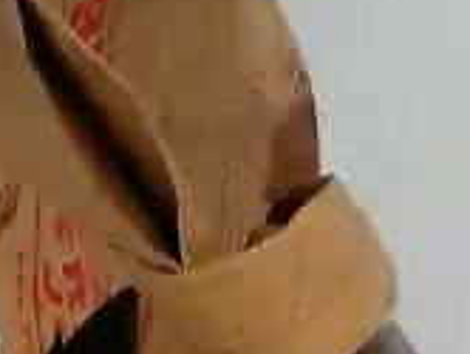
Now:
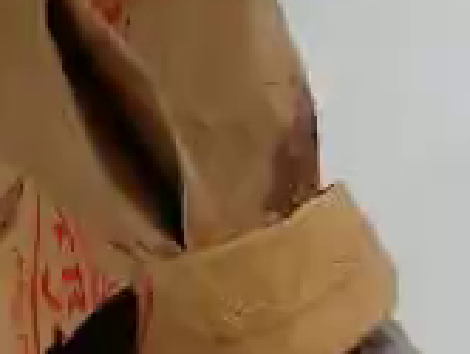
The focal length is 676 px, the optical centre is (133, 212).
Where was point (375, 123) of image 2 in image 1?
out of view
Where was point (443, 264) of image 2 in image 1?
out of view
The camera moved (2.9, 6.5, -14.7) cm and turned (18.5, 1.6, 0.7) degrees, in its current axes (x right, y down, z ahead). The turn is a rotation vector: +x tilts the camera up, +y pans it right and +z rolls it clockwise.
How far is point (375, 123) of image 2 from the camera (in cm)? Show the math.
Match in image 1: out of view, so can't triangulate
Depth ≈ 122.5 cm
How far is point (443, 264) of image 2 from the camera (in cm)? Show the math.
Match in image 1: out of view, so can't triangulate
Depth ≈ 107.8 cm
